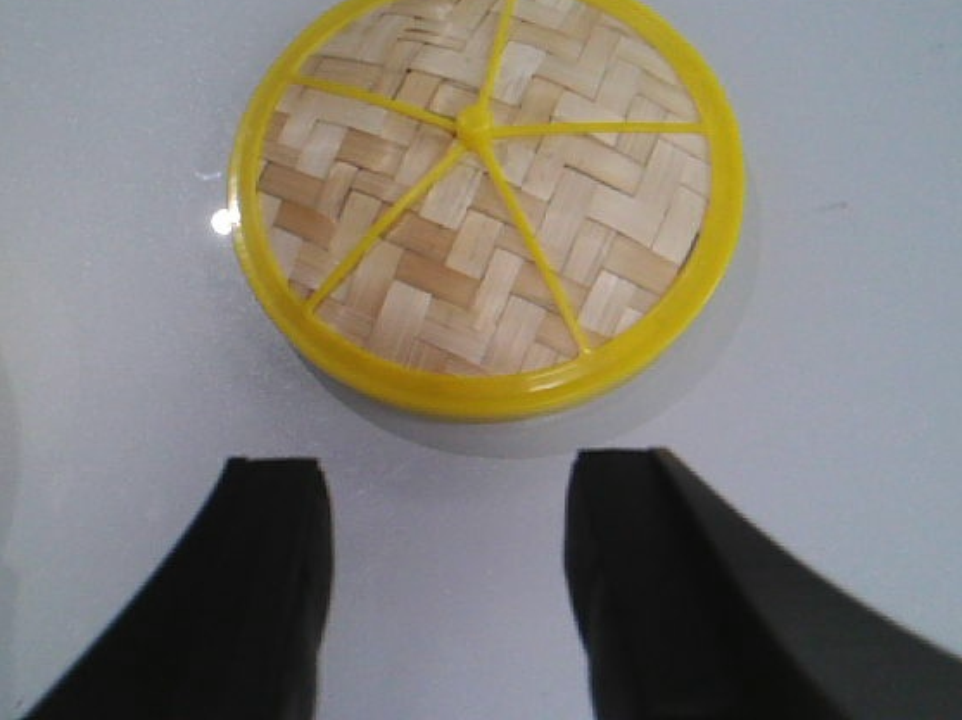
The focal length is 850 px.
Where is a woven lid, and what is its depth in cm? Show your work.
Location: (486, 166)
Edges: (232, 190), (740, 190)
Span in pixels = 740 - 232 = 508 px
True span ≈ 21.9 cm
Depth = focal length * true span / span in pixels = 850 * 21.9 / 508 = 36.6 cm
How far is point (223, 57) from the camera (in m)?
0.431
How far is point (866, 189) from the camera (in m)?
0.375
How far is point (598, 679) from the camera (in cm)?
9.3
